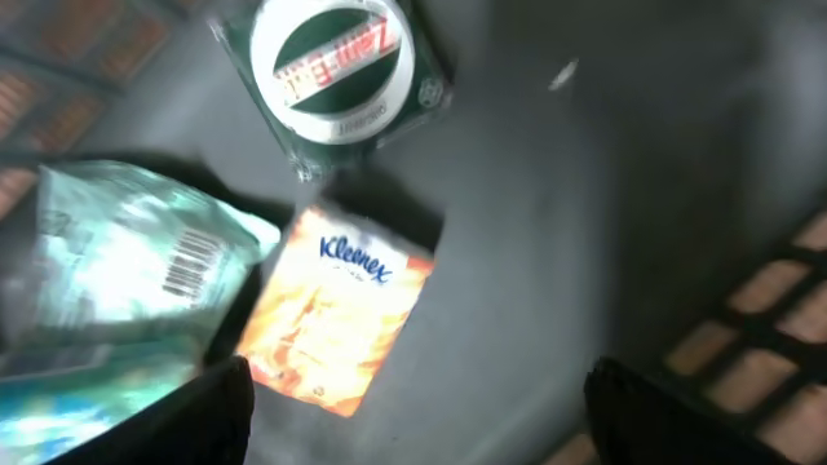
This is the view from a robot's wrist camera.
Prompt: Is the orange Kleenex pack less than 9 centimetres in width? Return a boolean.
Response: True

Prompt: To reach the orange Kleenex pack, does the printed barcode need to go left or right, judging by the image?
Response: Right.

Prompt: Given that the teal packet won't move, must the orange Kleenex pack go left or right to reach it?
Response: Left.

